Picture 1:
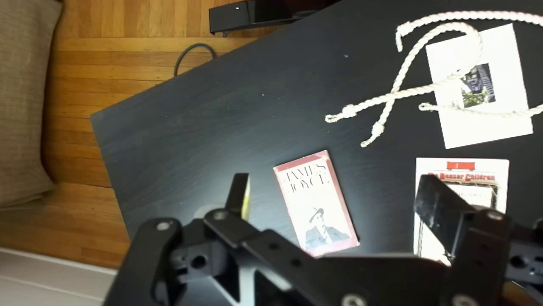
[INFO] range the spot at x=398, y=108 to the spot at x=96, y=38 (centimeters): 120.2
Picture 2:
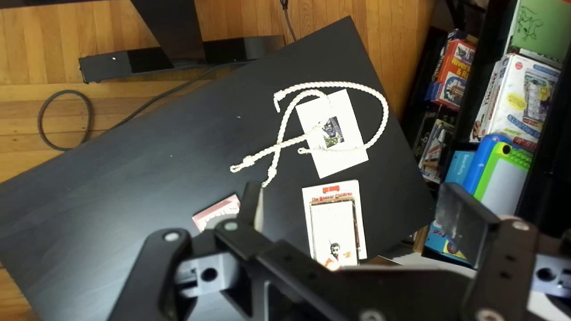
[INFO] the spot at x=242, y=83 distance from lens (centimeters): 72.6
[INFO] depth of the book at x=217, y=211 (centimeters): 73.0
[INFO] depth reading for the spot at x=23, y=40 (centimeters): 104.7
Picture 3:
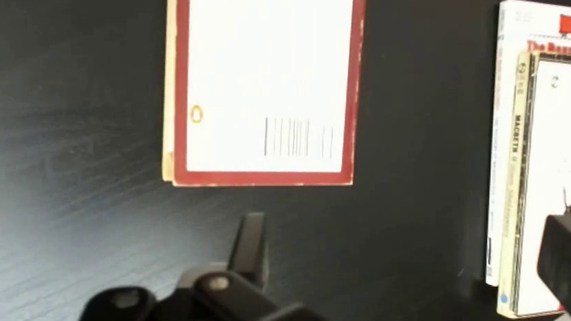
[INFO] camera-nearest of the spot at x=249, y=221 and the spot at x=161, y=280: spot at x=249, y=221
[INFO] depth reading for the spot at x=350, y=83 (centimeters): 29.5
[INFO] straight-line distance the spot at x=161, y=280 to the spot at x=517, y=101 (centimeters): 25.1
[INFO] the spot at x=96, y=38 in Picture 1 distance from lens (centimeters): 122.6
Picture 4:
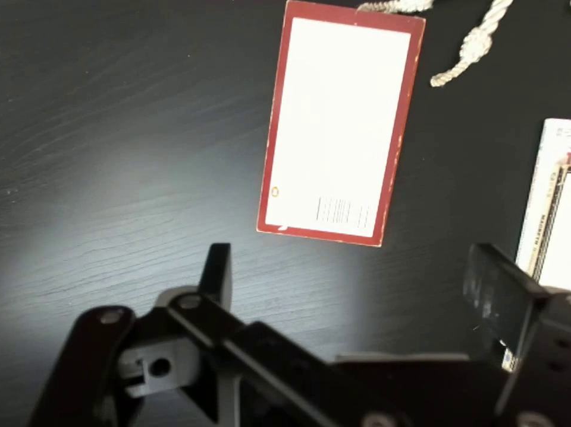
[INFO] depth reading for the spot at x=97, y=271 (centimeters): 40.2
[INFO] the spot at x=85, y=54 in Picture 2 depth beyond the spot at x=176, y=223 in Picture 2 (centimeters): 36.2
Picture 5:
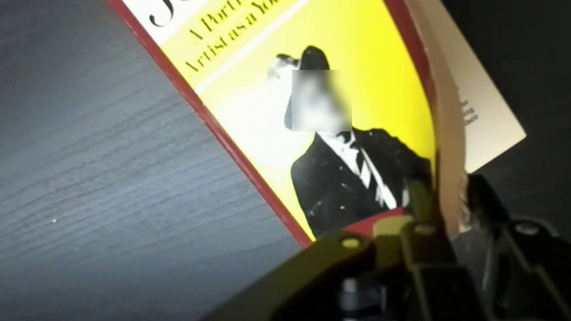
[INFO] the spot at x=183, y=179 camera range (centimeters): 25.6
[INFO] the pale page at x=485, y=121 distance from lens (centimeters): 22.5
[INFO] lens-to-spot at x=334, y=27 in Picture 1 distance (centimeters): 56.0
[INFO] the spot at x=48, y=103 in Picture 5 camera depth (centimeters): 25.0
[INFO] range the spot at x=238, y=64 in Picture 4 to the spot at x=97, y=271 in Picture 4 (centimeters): 22.9
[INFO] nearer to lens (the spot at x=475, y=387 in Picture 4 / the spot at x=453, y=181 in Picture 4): spot at x=475, y=387 in Picture 4
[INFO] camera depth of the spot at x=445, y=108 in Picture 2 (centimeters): 124.5
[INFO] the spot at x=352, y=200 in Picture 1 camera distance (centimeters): 57.3
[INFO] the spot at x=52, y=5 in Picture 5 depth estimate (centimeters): 23.2
